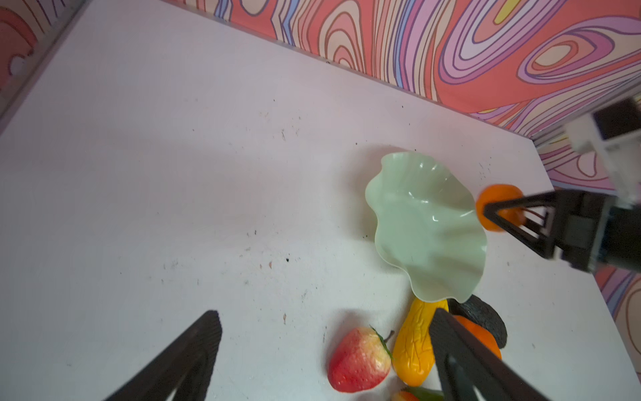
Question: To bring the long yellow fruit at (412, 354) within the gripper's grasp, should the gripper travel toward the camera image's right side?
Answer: yes

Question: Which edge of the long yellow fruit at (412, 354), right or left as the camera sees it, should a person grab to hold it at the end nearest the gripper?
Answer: left

